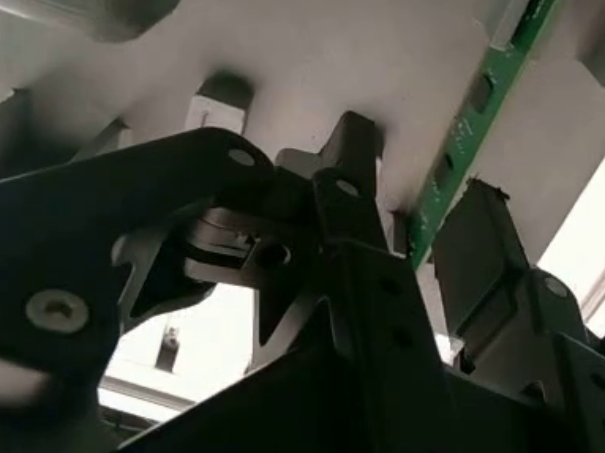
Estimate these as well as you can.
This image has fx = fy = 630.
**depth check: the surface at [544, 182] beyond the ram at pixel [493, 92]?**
yes

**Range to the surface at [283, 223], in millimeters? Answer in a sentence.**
The surface at [283, 223] lies at roughly 114 millimeters from the camera.

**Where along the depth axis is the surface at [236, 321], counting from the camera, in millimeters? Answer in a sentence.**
Relative to the camera, the surface at [236, 321] sits at a depth of 280 millimeters.

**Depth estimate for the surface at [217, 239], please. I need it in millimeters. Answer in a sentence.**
The surface at [217, 239] lies at roughly 111 millimeters from the camera.

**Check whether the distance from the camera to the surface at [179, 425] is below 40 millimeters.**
no

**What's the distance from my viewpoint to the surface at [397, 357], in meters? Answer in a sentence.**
From where the picture was taken, the surface at [397, 357] is about 0.079 meters away.

